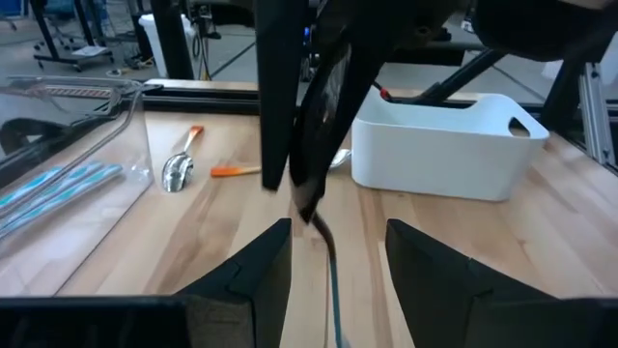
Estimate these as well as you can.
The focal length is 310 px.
Can you tell how far the surface at 475,234 is from the camera?
1: 0.422 meters
2: 0.297 meters
3: 0.599 meters
2
Determine whether the surface at 394,247 is positioned at a distance of less than 0.2 meters from the camera.
1: No
2: Yes
2
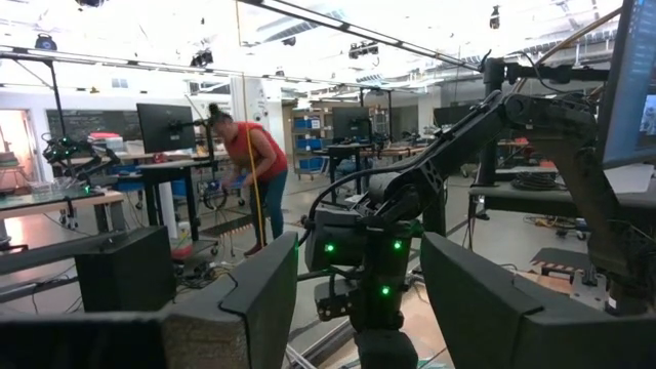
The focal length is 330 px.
Can you tell how far the surface at 16,110 is from the camera?
1: 2.297 meters
2: 3.597 meters
3: 8.818 meters
4: 5.632 meters
2
Determine whether the surface at 357,311 is positioned at a distance of less than 0.9 meters from the camera.
1: No
2: Yes
2
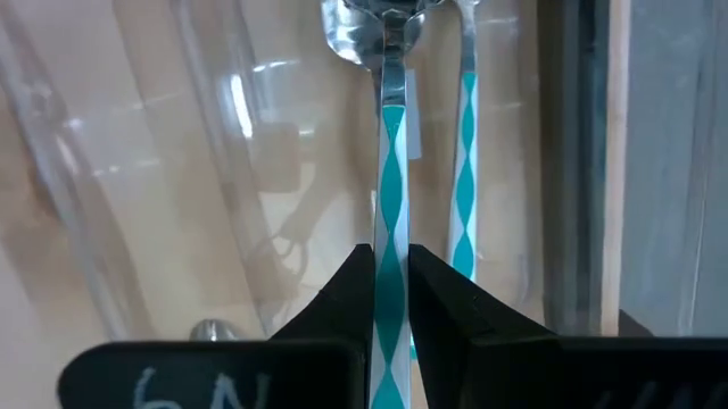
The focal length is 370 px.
Can you tell how far the surface at 556,276 is from the camera?
1: 0.280 meters
2: 0.417 meters
3: 0.621 meters
4: 0.188 meters
4
Determine whether the surface at 502,124 is positioned at a distance of less than 0.088 meters from the camera.
1: Yes
2: No
2
